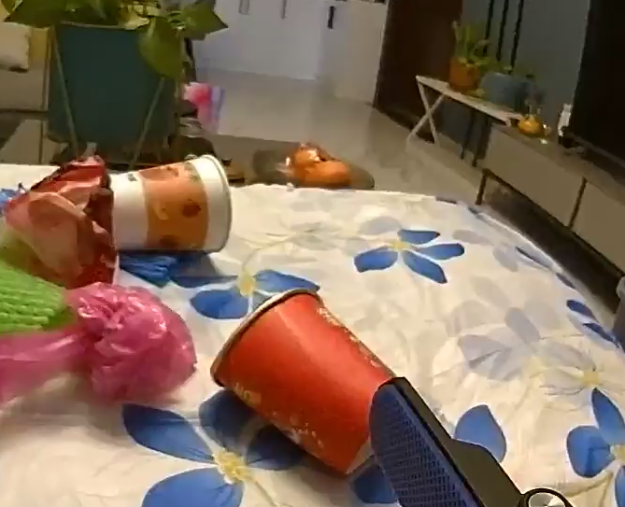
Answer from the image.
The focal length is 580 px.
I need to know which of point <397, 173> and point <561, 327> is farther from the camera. point <397, 173>
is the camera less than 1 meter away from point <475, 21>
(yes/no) no
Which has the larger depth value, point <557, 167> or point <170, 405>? point <557, 167>
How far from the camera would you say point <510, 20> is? 2.94 meters
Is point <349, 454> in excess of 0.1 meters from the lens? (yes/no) yes
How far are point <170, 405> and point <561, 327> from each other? 0.28 meters
